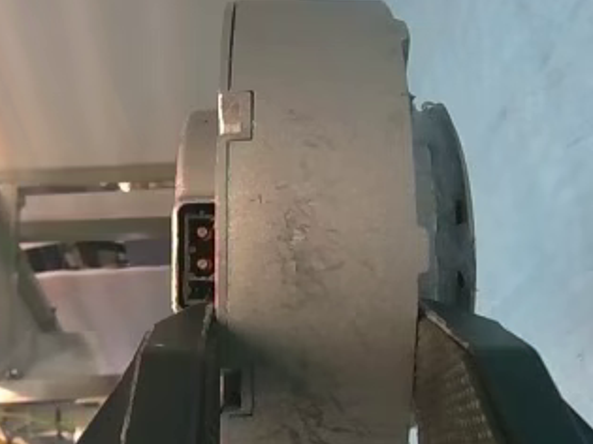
Looking at this photo, what's the depth of point x=134, y=27? Report lengths in meters. Number only. -> 0.829
Looking at this photo, what's the depth of point x=36, y=350? Report lengths in meters. Number only. -> 1.056
Looking at this photo, what's the depth of point x=347, y=262? Report lengths in meters. Number only. -> 0.093
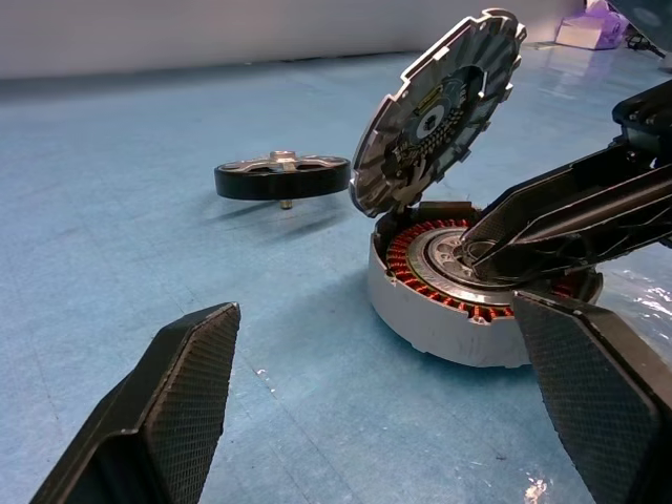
Looking at this photo, what's the depth of point x=567, y=391? Report lengths in meters. Number only. -> 0.081
Looking at this photo, what's the depth of point x=184, y=138? Report lengths in meters. Number only. -> 0.353
Looking at this photo, what's the depth of point x=236, y=384? Report lengths in meters. Number only. -> 0.157
